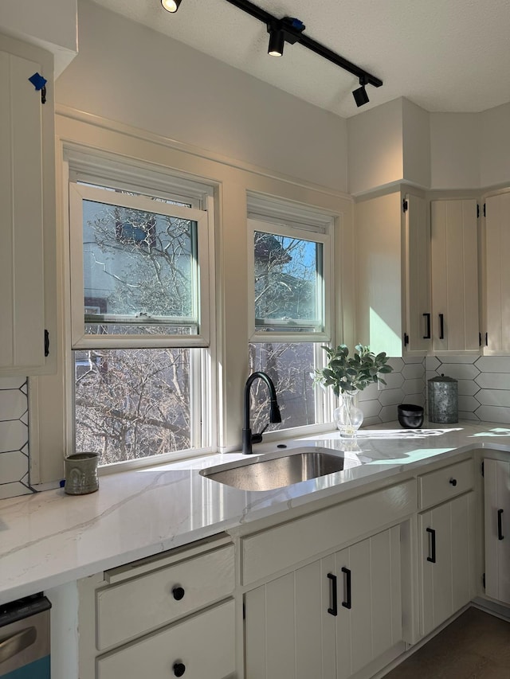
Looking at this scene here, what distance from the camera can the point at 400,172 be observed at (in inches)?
104

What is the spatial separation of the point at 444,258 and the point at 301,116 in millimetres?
1113

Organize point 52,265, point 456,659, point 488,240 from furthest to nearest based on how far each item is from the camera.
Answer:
point 488,240, point 456,659, point 52,265

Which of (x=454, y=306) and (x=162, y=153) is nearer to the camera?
(x=162, y=153)

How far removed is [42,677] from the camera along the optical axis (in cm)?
114

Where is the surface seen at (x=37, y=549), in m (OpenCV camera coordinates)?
(-0.54, 0.52, 1.24)

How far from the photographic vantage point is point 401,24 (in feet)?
6.70

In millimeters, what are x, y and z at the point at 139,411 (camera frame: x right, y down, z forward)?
(-476, 297, 2080)

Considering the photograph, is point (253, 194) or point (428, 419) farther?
point (428, 419)

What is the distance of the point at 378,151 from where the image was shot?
275 centimetres

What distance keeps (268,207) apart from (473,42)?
1.14m

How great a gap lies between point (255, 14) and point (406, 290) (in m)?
1.51

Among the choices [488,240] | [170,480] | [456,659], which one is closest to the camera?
[170,480]

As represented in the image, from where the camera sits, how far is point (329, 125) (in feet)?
9.12

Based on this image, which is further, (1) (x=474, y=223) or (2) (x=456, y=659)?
(1) (x=474, y=223)

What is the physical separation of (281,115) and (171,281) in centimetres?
108

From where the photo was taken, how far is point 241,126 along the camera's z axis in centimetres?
235

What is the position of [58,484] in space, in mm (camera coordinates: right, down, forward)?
(-691, 510, 1770)

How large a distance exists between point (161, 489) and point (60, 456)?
380mm

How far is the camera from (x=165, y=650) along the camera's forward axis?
1.32 m

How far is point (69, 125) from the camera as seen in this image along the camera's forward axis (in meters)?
1.79

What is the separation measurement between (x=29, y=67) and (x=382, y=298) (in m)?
1.99

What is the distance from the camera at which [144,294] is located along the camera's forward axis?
6.77ft
